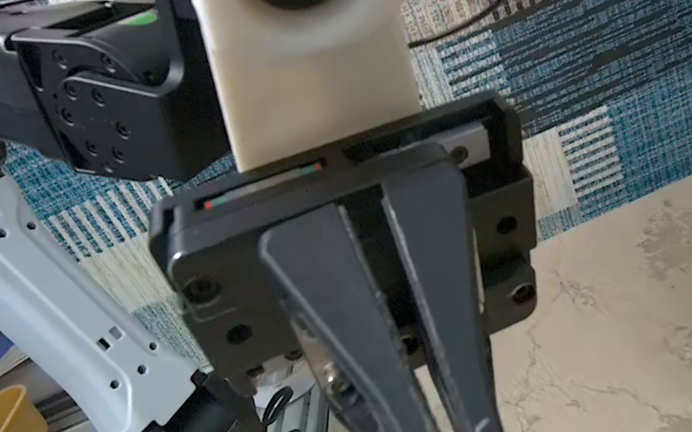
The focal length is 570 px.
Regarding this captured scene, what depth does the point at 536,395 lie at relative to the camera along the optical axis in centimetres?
48.2

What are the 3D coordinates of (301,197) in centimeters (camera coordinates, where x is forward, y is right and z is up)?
(14.5, -0.9, 0.4)

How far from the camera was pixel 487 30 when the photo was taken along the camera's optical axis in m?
0.650

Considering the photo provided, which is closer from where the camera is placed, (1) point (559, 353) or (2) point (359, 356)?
(2) point (359, 356)

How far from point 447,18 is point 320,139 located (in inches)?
21.43

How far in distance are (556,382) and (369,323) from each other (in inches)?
16.48

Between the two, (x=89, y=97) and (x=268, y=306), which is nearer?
(x=268, y=306)

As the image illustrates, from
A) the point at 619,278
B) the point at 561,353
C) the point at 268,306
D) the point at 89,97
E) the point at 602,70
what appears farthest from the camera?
the point at 602,70

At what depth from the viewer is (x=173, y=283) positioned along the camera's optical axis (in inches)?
5.76

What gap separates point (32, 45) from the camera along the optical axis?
0.875 ft

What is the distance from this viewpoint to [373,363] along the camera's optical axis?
4.68 inches

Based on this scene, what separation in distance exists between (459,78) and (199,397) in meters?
0.426

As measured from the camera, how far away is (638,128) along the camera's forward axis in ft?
2.227

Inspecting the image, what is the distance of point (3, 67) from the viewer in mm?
284

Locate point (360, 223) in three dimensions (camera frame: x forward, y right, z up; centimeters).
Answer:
(14.3, 0.5, -0.2)

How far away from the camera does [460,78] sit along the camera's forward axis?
0.674 m

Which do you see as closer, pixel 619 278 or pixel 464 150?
pixel 464 150

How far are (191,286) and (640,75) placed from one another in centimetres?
67.1

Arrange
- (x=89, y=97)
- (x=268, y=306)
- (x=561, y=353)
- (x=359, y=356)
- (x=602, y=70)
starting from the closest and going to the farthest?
(x=359, y=356), (x=268, y=306), (x=89, y=97), (x=561, y=353), (x=602, y=70)

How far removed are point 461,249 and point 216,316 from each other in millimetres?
65

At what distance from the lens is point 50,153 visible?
29.4 cm

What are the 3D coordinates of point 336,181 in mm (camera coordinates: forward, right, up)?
(147, -1, 8)

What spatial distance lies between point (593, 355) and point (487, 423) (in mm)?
431
